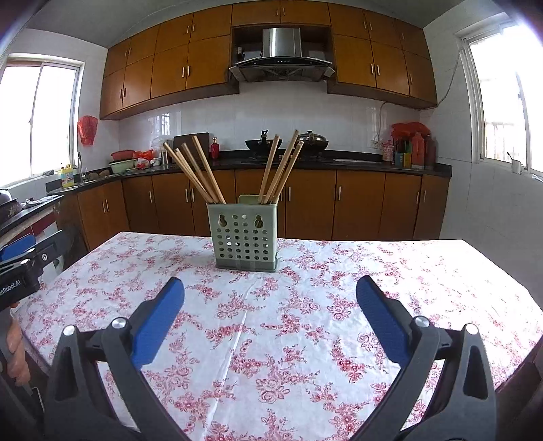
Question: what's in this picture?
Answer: A kitchen with brown cabinets and a range hood, seen across a table with a red-and-white floral covering that has a perforated holder of wooden sticks on it, with gripper fingers at the bottom edge.

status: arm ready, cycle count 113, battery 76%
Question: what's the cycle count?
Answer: 113

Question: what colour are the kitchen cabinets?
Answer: brown

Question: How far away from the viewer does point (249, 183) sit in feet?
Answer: From the lens, point (249, 183) is about 5.0 ft away.

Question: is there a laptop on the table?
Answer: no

